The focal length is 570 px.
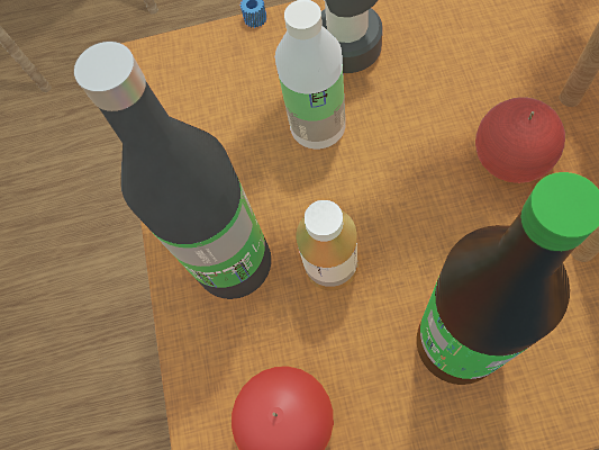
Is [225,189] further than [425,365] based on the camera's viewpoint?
No

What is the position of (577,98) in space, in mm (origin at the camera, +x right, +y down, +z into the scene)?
(286, -130, 577)

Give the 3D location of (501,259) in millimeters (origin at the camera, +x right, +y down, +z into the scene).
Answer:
(104, 18, 288)

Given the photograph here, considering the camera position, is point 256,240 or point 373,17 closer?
point 256,240

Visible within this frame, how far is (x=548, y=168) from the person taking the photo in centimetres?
51.9

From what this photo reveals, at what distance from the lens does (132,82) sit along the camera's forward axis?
0.948ft

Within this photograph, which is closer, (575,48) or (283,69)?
(283,69)

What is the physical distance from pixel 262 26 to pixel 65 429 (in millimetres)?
1012

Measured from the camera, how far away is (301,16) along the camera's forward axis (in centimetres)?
46.3

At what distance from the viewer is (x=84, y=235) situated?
1.44 meters

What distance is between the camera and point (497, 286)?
11.78 inches

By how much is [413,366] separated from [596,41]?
1.104ft

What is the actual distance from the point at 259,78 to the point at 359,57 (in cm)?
11.6

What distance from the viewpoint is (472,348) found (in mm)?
357

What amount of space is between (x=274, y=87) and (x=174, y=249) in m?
0.28

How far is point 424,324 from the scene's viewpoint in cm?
44.7

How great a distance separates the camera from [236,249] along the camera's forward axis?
453mm
